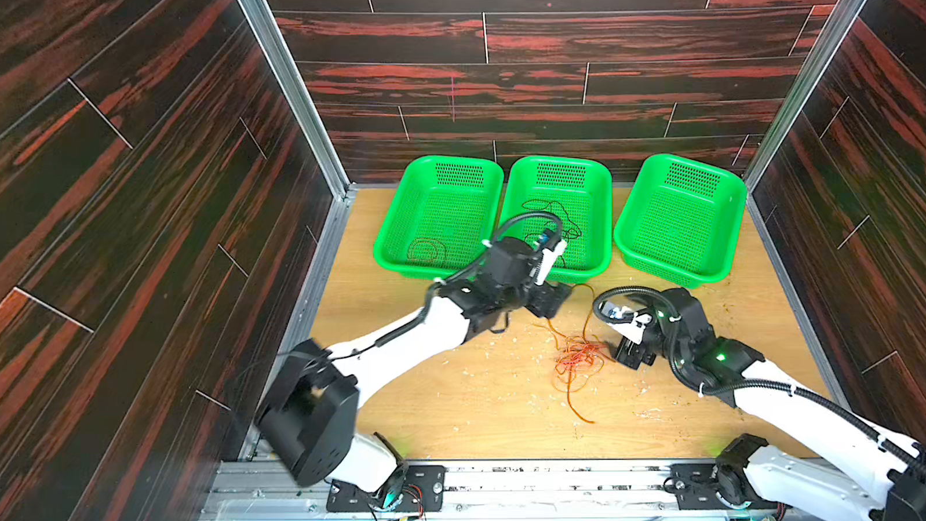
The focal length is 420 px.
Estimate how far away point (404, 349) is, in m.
0.504
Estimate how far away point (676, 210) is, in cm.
116.2
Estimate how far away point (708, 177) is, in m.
1.139
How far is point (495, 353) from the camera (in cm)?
91.5
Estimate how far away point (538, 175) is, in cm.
118.9
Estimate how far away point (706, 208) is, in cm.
116.1
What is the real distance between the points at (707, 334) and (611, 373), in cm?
30.9
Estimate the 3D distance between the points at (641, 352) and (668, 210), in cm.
53.0
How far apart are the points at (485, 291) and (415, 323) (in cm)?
14.5
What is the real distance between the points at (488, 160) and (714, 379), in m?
0.780
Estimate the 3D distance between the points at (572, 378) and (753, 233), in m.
0.634
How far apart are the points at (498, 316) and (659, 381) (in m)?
0.443
